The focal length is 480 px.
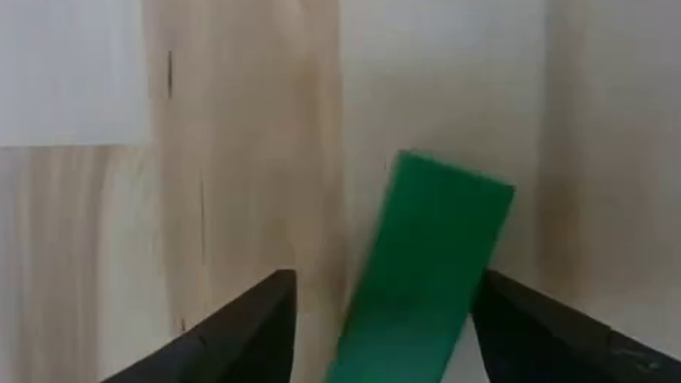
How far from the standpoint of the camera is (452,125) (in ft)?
0.351

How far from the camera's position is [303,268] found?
114 millimetres

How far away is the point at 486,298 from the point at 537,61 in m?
0.052

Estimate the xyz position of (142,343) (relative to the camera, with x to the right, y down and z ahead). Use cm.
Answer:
(-4.9, 3.8, 11.9)

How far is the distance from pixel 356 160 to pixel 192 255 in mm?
45

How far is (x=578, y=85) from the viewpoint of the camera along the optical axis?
0.104m

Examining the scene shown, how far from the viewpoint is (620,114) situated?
10.5 cm

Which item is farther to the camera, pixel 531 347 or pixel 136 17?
pixel 136 17

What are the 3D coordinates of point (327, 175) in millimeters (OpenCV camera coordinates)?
(-3, -4, 110)

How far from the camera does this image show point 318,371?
0.118 m

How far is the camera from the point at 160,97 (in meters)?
0.109

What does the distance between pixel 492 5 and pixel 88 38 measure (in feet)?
0.290

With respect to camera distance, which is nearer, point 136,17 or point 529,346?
point 529,346

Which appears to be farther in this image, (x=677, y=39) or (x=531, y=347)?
(x=677, y=39)

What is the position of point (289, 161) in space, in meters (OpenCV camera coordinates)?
(-0.011, -0.007, 0.110)

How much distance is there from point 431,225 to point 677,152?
0.058 m

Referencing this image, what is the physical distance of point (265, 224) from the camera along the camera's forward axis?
112mm

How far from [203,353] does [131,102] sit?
67 millimetres

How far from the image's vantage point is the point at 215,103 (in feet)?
0.356

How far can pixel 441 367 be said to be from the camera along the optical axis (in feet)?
0.344

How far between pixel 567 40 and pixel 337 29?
1.93 inches
